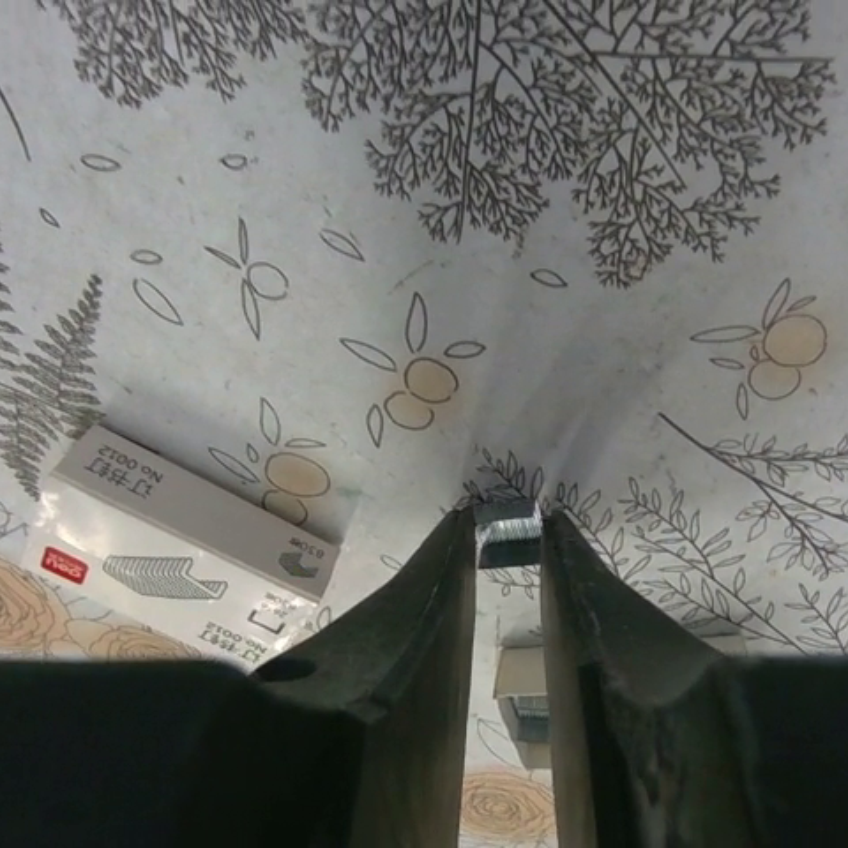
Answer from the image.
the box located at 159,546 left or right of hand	left
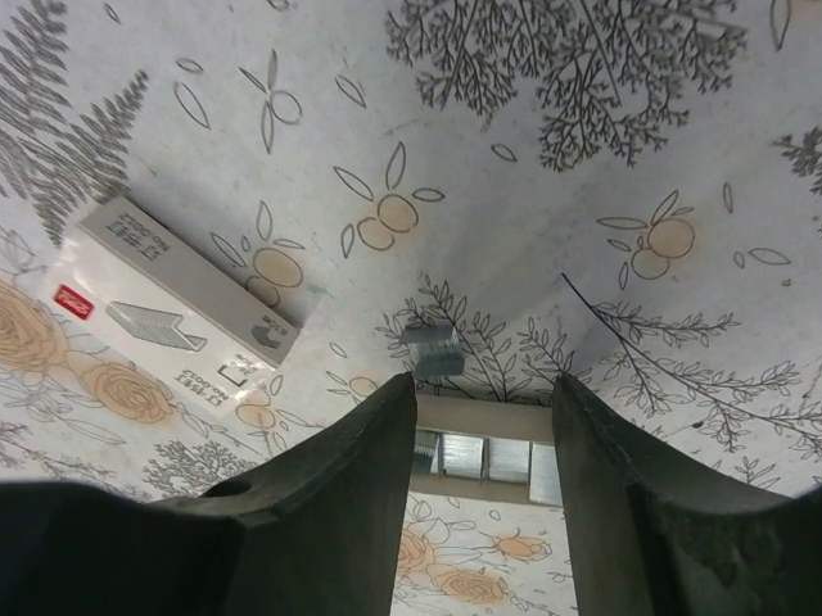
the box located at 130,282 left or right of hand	left
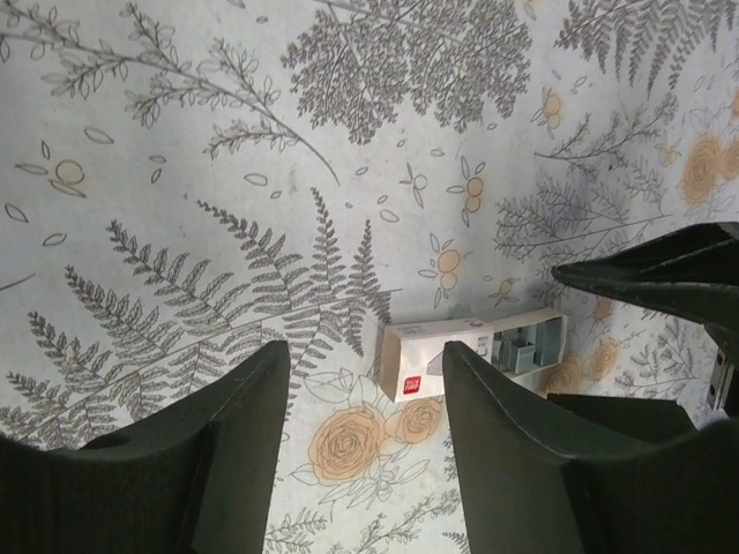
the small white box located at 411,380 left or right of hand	right
